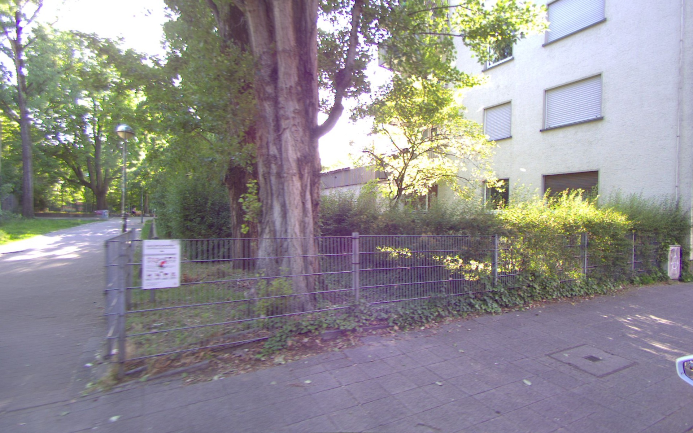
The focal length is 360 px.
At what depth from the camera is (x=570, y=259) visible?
667 centimetres

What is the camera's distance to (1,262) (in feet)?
27.9

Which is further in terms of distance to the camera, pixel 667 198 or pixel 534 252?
pixel 667 198

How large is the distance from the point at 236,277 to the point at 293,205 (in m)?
2.66

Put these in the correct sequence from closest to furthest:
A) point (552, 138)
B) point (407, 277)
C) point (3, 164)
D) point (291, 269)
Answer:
point (291, 269) → point (407, 277) → point (552, 138) → point (3, 164)

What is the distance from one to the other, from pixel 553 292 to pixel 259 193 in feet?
17.0

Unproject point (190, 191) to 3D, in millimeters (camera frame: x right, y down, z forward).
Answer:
(-4620, -768, 10364)

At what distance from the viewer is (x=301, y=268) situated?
468 centimetres

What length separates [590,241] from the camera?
675cm

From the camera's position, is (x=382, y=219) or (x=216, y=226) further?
(x=216, y=226)

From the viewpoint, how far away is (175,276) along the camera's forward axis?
23.3ft

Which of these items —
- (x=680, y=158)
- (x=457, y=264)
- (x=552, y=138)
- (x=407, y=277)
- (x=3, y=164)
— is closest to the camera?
(x=457, y=264)

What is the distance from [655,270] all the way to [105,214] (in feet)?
130

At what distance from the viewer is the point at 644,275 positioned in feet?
25.8

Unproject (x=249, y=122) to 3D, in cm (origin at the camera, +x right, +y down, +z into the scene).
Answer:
(-144, -133, 513)

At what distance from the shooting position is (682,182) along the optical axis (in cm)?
886

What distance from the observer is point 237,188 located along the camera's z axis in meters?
7.93

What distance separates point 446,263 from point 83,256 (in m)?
9.95

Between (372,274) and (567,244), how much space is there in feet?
12.0

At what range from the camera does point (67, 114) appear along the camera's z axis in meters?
32.7

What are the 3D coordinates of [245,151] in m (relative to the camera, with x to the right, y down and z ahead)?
(-1.81, -1.14, 6.22)

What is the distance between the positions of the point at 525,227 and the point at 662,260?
500 cm

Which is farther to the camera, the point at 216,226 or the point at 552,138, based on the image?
the point at 552,138
